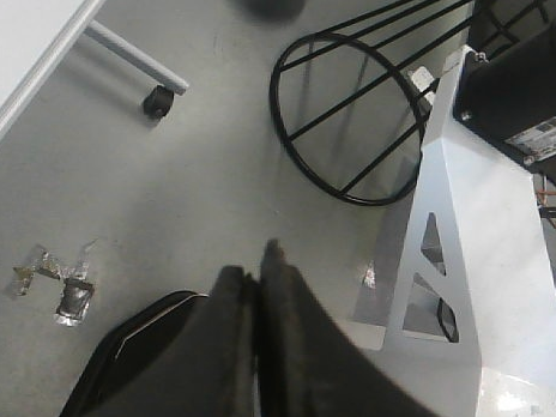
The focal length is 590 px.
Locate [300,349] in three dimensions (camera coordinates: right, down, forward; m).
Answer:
(0.003, 0.020, 0.086)

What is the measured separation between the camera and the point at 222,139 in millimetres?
1274

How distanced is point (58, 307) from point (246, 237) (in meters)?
0.397

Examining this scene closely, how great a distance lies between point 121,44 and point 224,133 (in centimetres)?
29.9

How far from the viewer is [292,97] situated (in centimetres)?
141.1

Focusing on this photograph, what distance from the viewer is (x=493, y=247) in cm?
51.1

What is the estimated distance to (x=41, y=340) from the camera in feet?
3.206

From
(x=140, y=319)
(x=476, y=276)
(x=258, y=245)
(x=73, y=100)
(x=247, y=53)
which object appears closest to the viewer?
(x=476, y=276)

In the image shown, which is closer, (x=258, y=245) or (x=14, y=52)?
(x=14, y=52)

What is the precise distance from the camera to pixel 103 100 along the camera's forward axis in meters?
1.158

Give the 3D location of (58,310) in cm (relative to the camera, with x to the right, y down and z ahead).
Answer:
(-37.3, 17.3, 100.3)

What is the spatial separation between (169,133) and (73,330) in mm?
433

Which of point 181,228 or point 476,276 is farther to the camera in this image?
point 181,228

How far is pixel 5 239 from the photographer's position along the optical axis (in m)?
0.992

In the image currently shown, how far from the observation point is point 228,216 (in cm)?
122.5

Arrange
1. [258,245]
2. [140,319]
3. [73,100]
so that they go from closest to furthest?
[140,319], [73,100], [258,245]

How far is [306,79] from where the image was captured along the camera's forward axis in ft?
4.762

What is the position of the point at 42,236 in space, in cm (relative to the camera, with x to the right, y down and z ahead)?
(-41.1, 4.9, 102.4)

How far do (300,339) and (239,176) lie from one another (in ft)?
3.889

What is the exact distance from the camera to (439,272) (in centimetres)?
53.0

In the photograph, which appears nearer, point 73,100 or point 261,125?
point 73,100

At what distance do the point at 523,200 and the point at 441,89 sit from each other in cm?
11.8

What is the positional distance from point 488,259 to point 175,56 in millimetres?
945
